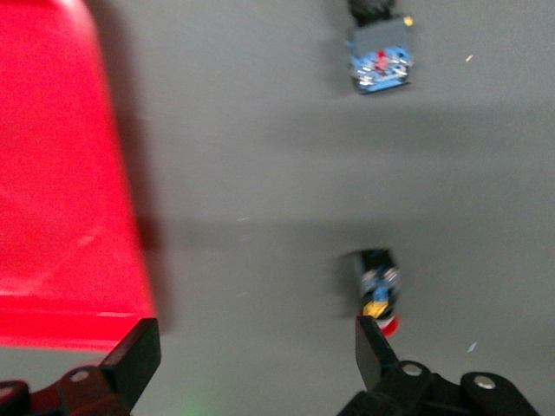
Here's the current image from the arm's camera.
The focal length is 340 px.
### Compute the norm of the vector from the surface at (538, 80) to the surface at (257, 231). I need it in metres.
0.242 metres

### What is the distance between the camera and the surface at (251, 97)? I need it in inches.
10.0 inches

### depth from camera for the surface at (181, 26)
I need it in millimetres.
233 millimetres

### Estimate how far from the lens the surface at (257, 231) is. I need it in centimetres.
30.6 centimetres

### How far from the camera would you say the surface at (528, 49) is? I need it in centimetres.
22.8 centimetres

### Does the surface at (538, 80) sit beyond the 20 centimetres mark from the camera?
yes

